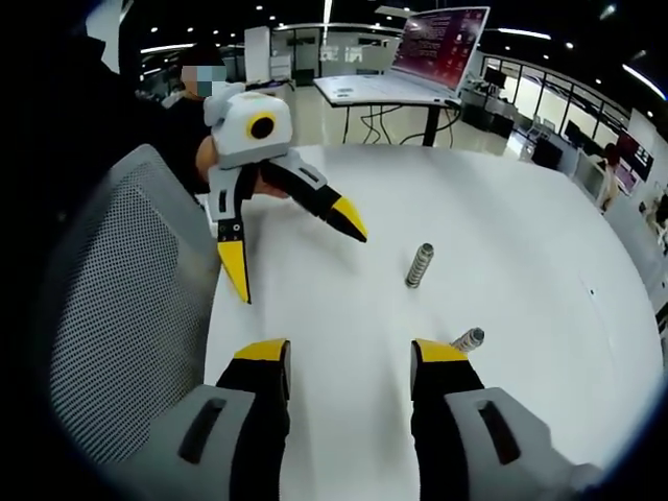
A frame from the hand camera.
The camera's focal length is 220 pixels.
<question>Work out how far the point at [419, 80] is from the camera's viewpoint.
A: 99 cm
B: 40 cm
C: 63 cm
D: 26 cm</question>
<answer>B</answer>
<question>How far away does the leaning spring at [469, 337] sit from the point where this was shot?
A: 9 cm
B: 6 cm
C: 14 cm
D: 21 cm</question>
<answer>C</answer>
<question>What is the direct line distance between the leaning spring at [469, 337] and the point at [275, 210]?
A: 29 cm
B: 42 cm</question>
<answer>A</answer>
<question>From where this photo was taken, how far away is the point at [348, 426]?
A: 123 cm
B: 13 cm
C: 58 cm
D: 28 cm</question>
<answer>B</answer>
